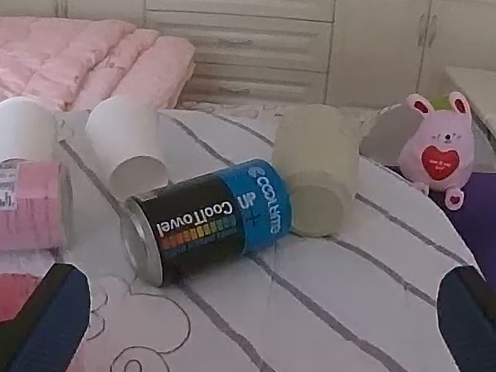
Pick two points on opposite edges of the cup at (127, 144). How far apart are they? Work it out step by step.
Actual size ≈ 5.8 cm
Edge pixels: (94, 156), (158, 134)
Size in the image = √((158 − 94)² + (156 − 134)²) = 68 px
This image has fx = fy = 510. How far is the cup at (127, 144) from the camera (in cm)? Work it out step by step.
Depth = focal length × actual size / size in the image = 510 × 5.8 / 68 = 43.5 cm
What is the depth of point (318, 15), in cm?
204.7
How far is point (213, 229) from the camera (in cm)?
33.4
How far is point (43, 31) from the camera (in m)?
1.494
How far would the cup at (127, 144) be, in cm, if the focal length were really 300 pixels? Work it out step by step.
Depth = focal length × actual size / size in the image = 300 × 5.8 / 68 = 25.6 cm
